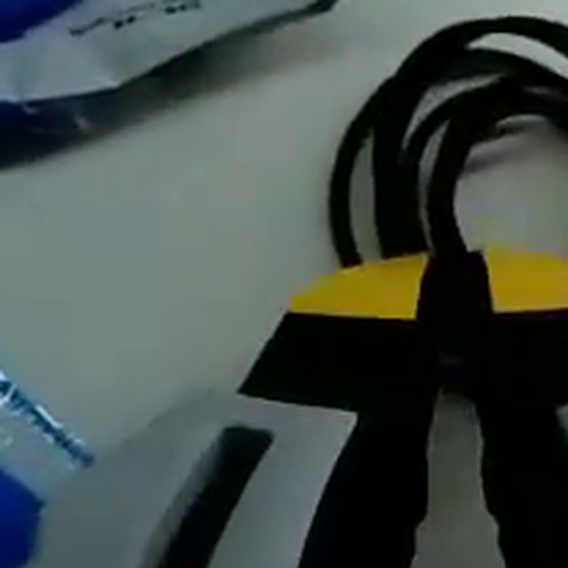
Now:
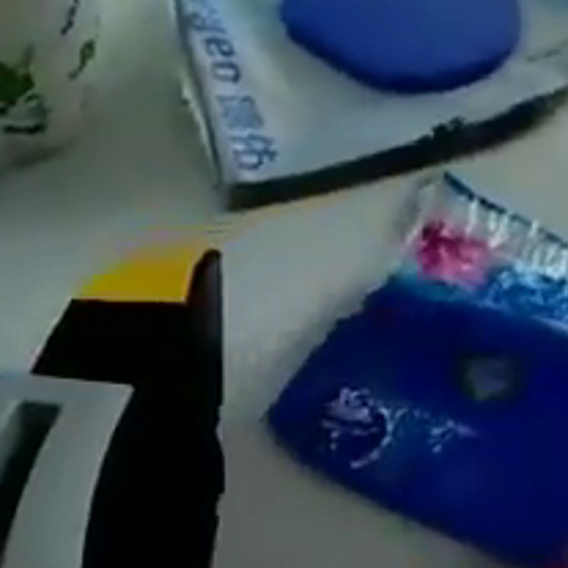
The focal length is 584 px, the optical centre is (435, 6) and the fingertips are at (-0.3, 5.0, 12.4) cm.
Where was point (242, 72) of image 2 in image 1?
out of view
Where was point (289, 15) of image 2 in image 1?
out of view
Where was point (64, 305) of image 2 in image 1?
out of view
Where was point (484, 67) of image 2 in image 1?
[3, 25]
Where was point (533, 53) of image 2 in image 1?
[100, 16]
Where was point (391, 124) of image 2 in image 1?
out of view
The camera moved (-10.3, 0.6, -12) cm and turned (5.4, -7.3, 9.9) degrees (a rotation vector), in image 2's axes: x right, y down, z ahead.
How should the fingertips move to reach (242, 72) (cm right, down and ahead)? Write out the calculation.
Same point in image 1: out of view, so can't triangulate
Depth by eye ~ 19.4 cm
Right of the camera ~ -6.7 cm
Down from the camera ~ 2.3 cm
From the fingertips = (right, down, depth) - fingertips = (-6.7, 2.3, 19.4) - (-0.3, 5.0, 12.4) = (-6.4, -2.7, 7.0) cm
Between the fingers? no
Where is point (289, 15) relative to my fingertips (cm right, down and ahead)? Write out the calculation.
Same point in image 1: out of view, so can't triangulate
Depth by eye ~ 22.4 cm
Right of the camera = (x - centre x) * depth / focal length = (289 - 435) * 22.4 / 584 = -5.6 cm
Down from the camera = (y - centre y) * depth / focal length = (15 - 6) * 22.4 / 584 = 0.3 cm
From the fingertips = (right, down, depth) - fingertips = (-5.6, 0.3, 22.4) - (-0.3, 5.0, 12.4) = (-5.3, -4.7, 10.0) cm
Between the fingers? no
